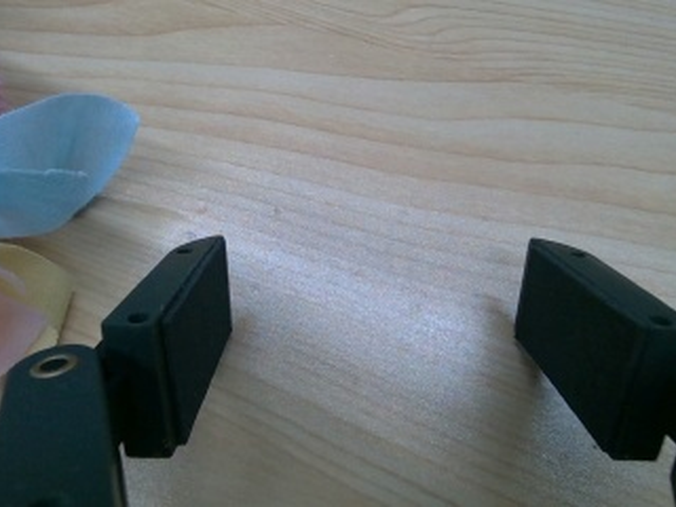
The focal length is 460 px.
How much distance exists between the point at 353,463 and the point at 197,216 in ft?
0.232

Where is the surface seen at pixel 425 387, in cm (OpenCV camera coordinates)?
(1.9, 2.9, 9.8)

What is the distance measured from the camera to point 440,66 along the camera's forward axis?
0.482ft

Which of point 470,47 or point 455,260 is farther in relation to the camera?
point 470,47

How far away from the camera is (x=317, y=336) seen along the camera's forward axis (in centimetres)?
10.4

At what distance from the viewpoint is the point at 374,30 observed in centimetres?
15.5

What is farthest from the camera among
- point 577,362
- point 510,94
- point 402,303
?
point 510,94

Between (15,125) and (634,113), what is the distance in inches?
6.36

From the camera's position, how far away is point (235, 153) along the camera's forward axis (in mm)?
129

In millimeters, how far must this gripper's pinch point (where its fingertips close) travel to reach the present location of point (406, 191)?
27

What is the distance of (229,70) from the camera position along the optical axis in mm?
145

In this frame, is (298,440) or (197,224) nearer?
(298,440)

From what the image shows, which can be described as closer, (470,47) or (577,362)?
(577,362)

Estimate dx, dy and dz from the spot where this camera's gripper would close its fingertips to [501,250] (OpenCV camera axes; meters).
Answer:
(0.032, -0.007, 0.002)

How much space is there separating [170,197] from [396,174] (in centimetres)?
6.1

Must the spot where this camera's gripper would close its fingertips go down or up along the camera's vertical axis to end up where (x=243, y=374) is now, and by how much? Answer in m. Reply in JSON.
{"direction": "down", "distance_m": 0.020}

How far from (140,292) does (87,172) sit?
5.5 cm

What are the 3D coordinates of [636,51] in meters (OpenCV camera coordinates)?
(0.099, -0.067, 0.151)

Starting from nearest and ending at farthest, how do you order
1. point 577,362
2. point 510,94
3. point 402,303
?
point 577,362 < point 402,303 < point 510,94

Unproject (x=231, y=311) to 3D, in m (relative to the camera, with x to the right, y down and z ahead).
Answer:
(-0.025, 0.013, 0.106)

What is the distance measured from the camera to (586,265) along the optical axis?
79 millimetres

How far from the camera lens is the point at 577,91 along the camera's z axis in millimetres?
142

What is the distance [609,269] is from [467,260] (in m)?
0.038

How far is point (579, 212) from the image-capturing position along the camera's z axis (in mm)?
120

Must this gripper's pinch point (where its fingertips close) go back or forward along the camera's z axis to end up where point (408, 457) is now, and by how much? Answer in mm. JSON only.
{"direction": "back", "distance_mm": 21}

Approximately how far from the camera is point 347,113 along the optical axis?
5.39 inches

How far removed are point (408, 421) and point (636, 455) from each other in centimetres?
4.1
